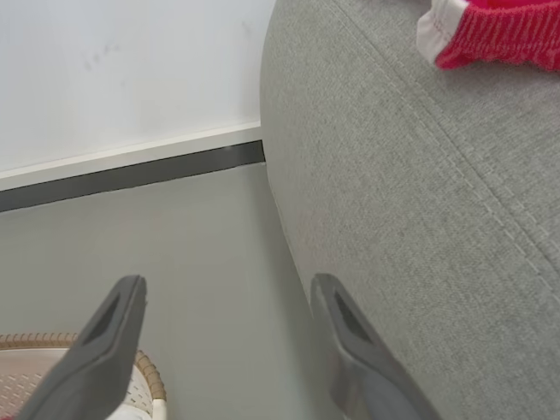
With pixel (337, 349) set to zero depth, pixel (367, 281) sits at 119 mm.
The 3D distance between pixel (289, 335) and pixel (212, 110) comes to 318 mm.
Along the camera's viewing axis, pixel (103, 38) is 496 mm out.
